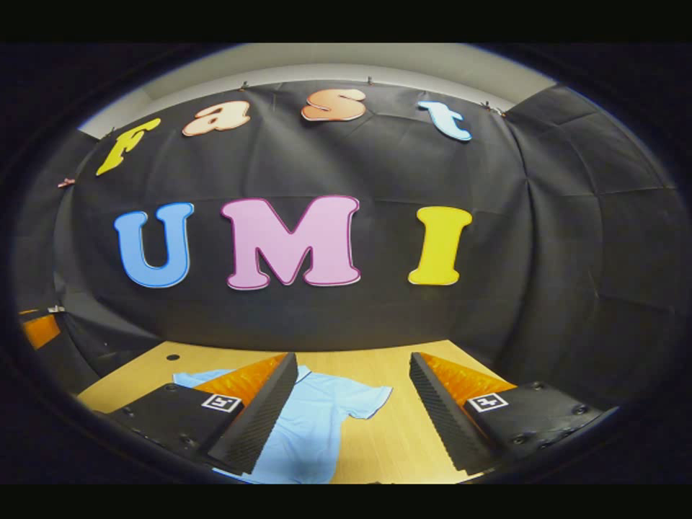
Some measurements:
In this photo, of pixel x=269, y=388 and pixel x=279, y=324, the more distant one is pixel x=279, y=324.
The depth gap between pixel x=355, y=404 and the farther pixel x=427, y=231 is 0.179 m.
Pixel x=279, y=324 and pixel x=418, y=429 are 0.523 m apart.
